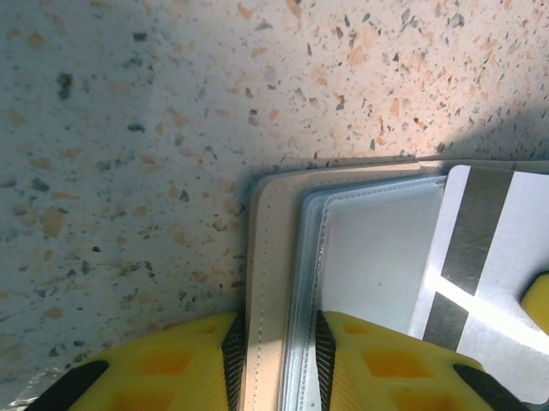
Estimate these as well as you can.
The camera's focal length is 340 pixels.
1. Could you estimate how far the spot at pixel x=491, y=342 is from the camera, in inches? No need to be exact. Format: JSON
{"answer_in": 5}
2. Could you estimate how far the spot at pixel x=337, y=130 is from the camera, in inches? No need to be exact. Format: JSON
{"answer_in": 3}
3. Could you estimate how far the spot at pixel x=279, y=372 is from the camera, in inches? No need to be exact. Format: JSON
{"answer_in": 4}
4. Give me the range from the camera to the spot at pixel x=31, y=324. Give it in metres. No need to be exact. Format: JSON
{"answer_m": 0.07}
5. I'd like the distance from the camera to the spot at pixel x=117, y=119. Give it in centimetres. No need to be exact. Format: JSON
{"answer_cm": 6}
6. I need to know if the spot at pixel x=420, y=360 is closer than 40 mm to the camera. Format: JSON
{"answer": false}
